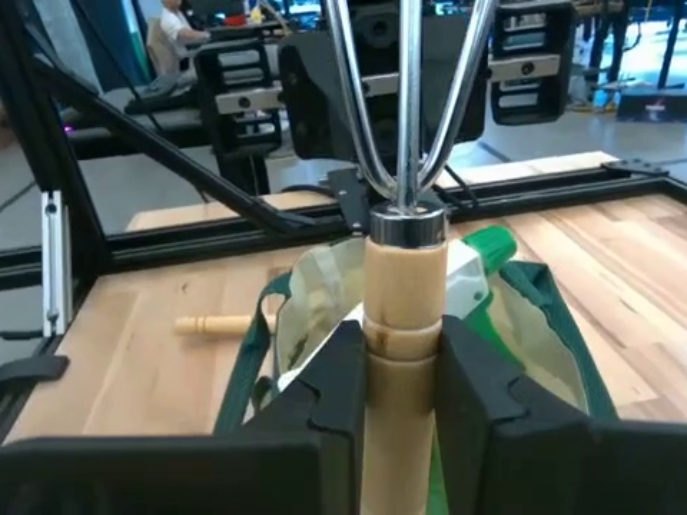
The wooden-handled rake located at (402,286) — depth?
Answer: Approximately 9.1 cm
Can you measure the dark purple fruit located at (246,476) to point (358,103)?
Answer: I don't see any dark purple fruit in this image.
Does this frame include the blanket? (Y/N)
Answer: N
